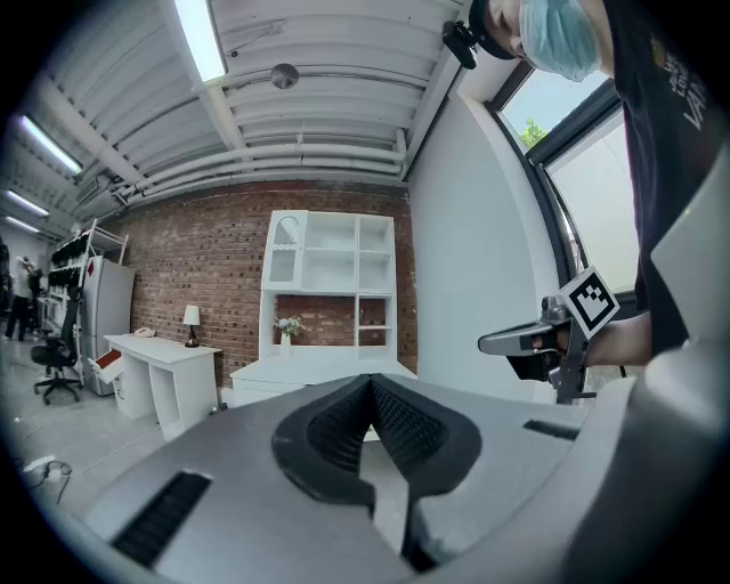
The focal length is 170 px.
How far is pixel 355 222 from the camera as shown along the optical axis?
1.471 m

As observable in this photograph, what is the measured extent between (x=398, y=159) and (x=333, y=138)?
77.4 centimetres

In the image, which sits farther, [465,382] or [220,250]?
[220,250]

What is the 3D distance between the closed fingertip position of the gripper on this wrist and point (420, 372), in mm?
1642

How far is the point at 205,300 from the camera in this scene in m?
1.347

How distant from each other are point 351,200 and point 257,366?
5.757 ft

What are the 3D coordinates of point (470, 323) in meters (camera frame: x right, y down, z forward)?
(0.640, 0.204, 0.960)

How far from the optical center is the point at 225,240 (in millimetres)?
1462

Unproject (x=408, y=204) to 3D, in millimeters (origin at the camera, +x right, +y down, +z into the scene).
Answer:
(488, -990, 1838)

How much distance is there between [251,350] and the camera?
1.361m

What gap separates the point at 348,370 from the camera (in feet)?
3.323

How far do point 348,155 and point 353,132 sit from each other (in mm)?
308

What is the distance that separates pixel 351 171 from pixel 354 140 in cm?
40.9

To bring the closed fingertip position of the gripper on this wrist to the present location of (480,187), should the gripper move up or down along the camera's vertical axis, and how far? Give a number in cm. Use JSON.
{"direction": "up", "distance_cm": 67.8}

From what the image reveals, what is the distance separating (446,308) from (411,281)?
0.558 metres

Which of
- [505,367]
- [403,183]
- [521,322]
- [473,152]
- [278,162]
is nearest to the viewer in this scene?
[521,322]

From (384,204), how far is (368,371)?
1.659 m

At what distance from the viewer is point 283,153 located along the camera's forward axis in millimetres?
1262

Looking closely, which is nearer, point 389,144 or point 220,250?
point 220,250

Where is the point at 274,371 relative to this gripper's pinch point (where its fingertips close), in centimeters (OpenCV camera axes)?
(-56.0, 43.2, 79.6)

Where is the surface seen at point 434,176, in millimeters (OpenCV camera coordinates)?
(608, -1033, 1333)

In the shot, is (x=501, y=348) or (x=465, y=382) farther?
(x=465, y=382)

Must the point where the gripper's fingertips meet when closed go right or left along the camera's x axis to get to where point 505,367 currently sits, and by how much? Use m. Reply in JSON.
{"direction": "right", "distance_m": 0.678}

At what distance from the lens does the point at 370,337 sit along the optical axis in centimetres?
153.7

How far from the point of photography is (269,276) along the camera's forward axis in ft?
3.851

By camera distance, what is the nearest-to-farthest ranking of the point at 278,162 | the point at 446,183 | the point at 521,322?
the point at 521,322 < the point at 446,183 < the point at 278,162

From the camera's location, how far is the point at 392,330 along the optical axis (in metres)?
1.286
